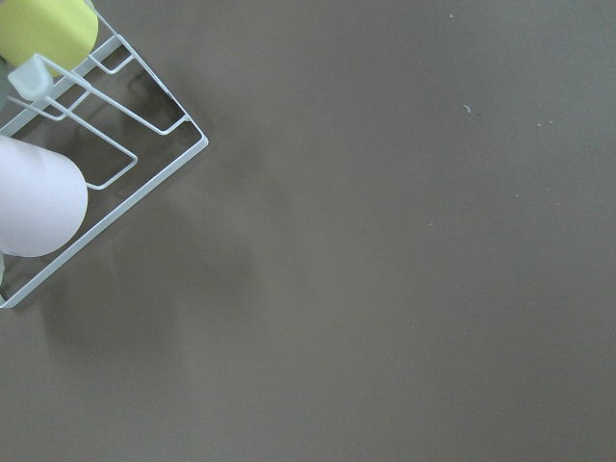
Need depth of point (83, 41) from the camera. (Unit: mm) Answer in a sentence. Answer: Looking through the camera, point (83, 41) is about 333 mm away.
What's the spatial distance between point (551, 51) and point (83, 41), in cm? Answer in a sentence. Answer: The segment joining point (551, 51) and point (83, 41) has a length of 38.4 cm.
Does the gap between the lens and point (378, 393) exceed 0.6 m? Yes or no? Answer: no
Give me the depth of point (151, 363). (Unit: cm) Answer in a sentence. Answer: In this image, the depth of point (151, 363) is roughly 39.3 cm.
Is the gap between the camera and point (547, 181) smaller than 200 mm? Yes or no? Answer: no
